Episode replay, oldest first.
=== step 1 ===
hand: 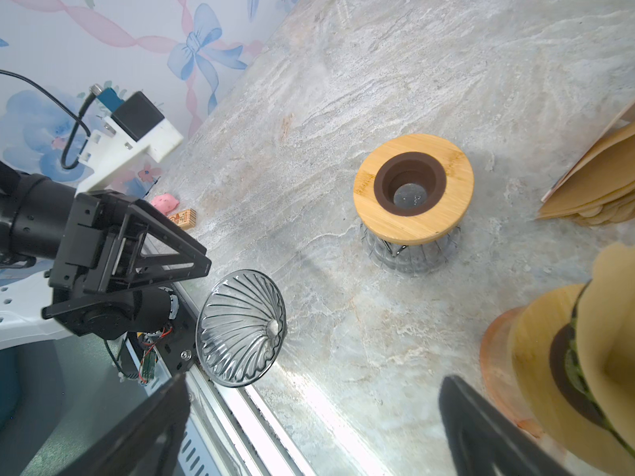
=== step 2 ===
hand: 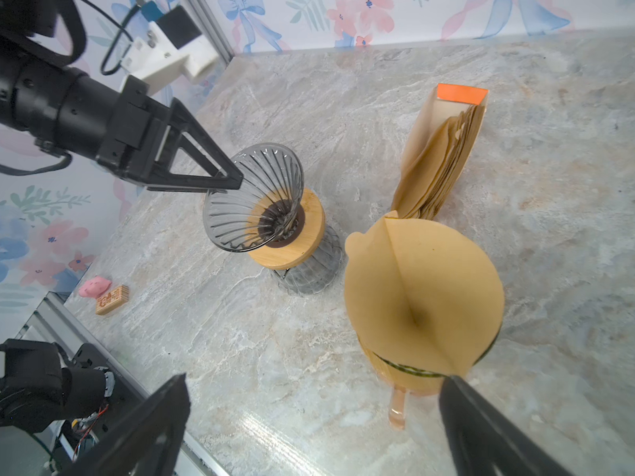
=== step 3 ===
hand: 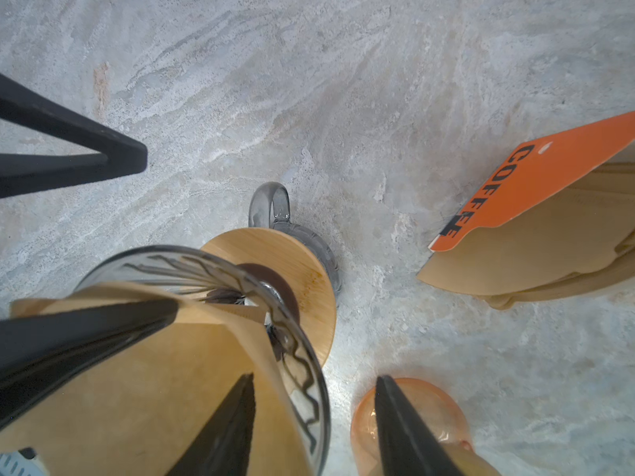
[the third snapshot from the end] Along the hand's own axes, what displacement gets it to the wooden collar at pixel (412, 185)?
3.7 inches to the right, then 0.6 inches up, then 7.1 inches forward
